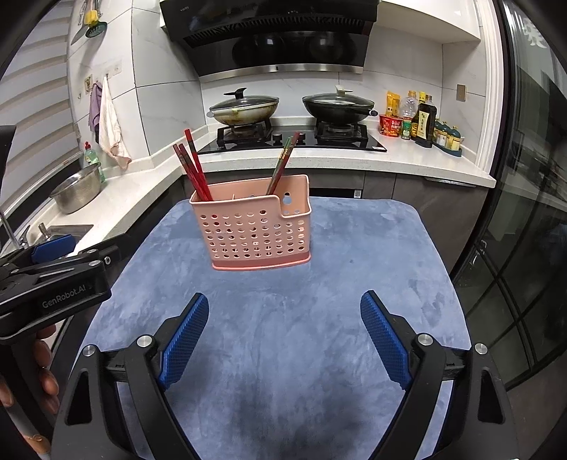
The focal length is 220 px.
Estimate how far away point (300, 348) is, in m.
0.278
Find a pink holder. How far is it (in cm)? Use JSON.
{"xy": [251, 229], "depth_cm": 34.2}
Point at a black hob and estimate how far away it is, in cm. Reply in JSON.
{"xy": [260, 134], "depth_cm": 90.9}
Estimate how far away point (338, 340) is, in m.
0.282
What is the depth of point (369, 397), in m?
0.211
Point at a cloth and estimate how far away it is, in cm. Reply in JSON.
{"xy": [111, 141], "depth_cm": 59.0}
